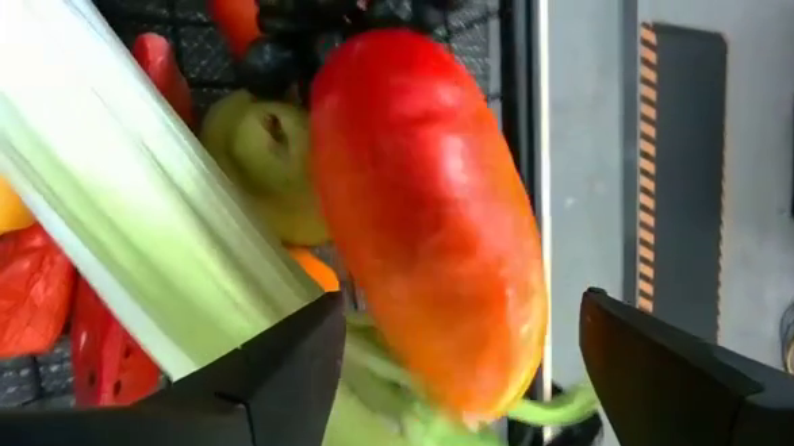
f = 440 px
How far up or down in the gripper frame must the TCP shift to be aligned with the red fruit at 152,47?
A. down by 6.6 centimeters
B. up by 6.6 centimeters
B
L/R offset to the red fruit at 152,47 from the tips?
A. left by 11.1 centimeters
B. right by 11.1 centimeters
A
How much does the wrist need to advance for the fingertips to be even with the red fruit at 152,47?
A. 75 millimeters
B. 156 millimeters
A
